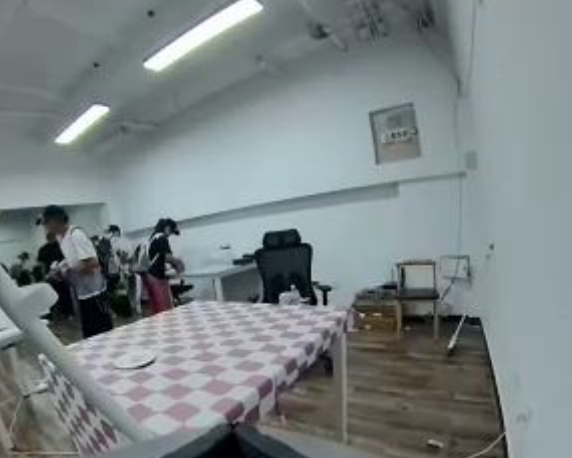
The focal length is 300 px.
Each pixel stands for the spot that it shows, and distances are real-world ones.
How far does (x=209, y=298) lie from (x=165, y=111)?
2775 millimetres

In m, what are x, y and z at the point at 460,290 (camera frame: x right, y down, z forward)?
(1.711, 0.547, 2.773)

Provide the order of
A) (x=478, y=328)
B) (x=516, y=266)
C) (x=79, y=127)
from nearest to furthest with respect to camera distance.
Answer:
(x=516, y=266)
(x=478, y=328)
(x=79, y=127)

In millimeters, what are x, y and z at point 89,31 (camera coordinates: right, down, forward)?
(-1825, -2029, 2398)

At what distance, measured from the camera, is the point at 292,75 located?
136.17 inches

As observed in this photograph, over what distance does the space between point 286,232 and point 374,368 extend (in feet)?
4.499

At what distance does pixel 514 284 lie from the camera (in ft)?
4.460

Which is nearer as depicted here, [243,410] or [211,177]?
[243,410]

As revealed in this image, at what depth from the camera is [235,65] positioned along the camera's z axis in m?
3.422

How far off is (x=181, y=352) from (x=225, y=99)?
3654 millimetres

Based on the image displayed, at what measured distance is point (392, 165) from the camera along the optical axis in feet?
10.060

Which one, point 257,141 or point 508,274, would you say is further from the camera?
point 257,141

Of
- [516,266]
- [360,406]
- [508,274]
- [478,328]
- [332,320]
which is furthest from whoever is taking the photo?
[478,328]

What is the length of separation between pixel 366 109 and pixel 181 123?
8.565 ft

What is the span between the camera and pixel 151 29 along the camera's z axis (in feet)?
8.540

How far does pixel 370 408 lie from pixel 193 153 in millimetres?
3824

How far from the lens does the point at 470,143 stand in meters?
2.691

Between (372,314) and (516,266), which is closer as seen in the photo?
(516,266)

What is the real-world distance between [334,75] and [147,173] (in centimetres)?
322.8

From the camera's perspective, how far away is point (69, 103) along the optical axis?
3350 millimetres

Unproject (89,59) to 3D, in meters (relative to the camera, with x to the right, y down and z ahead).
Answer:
(-2.152, -2.038, 2.882)

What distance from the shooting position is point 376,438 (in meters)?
1.346

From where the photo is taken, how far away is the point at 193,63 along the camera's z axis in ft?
10.714
